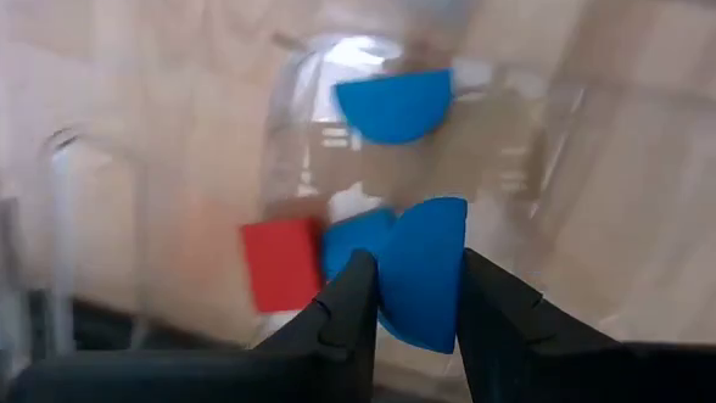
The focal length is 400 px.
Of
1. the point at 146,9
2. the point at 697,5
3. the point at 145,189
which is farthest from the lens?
the point at 145,189

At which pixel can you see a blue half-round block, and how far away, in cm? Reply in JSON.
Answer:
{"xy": [424, 272], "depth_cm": 9.0}

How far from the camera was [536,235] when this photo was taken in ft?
0.549

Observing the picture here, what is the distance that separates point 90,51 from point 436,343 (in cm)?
18.1

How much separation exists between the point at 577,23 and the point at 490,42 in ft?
0.106

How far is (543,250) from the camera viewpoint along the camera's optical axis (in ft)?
0.554

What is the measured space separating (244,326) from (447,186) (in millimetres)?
122

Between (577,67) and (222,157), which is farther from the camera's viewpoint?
(222,157)

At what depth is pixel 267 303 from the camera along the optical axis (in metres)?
0.162

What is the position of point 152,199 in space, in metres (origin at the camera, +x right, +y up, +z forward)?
(-0.096, 0.001, 0.186)

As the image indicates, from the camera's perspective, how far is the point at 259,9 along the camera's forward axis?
0.156 m

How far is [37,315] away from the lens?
0.176 metres

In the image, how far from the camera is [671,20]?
13.9 centimetres

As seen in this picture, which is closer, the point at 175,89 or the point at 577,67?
the point at 577,67

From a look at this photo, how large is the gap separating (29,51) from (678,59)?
263 mm

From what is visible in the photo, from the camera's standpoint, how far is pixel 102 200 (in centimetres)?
18.9

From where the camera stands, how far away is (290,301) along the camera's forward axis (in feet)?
0.524

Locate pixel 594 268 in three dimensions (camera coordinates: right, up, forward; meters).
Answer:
(0.103, -0.029, 0.168)
